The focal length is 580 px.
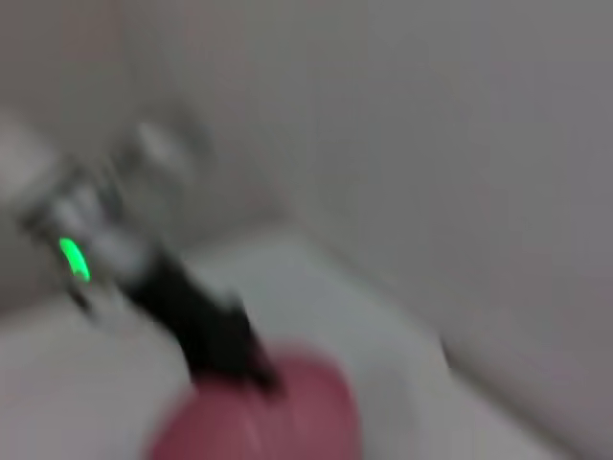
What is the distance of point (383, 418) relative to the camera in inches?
21.28

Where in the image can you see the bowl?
[259,422]

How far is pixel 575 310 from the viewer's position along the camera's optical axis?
47.1cm

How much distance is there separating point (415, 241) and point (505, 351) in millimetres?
150

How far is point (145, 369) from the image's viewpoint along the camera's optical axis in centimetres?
65.0

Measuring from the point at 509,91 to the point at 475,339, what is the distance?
0.864 ft

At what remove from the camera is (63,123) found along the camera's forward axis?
1413 mm

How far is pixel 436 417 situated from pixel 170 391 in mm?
274

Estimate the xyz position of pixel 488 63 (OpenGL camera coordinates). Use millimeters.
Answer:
(142, 136, -474)

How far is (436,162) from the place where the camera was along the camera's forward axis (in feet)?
1.857

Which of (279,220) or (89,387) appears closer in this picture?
(89,387)

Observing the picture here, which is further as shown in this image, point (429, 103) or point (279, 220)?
point (279, 220)

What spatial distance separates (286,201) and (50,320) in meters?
0.373

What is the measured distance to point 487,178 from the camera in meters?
0.514

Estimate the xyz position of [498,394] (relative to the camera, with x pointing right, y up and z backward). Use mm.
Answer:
(175, -154, -551)

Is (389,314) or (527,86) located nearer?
(527,86)

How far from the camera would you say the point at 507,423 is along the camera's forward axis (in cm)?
51.5

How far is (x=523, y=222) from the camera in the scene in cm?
49.3
